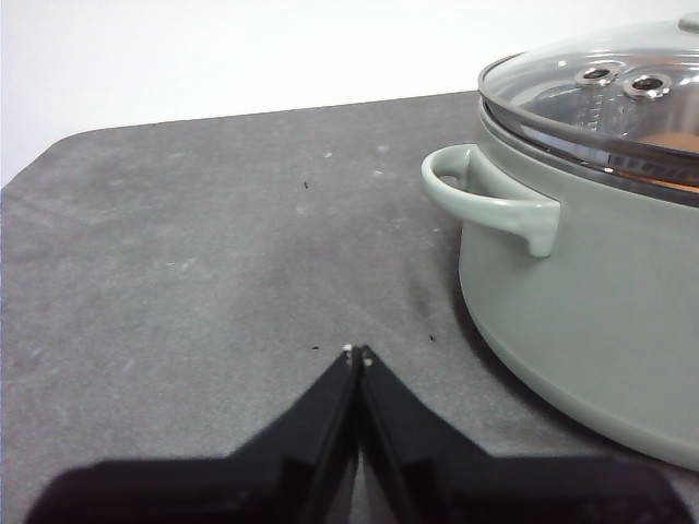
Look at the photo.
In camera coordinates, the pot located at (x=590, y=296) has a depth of 19cm.
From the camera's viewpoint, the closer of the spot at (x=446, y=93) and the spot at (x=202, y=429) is the spot at (x=202, y=429).
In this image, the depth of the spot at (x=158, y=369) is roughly 30cm.
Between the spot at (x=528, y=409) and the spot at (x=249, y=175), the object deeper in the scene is the spot at (x=249, y=175).
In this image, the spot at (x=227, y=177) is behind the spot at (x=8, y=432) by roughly 27cm.
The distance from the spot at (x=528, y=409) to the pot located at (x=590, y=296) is 9cm.
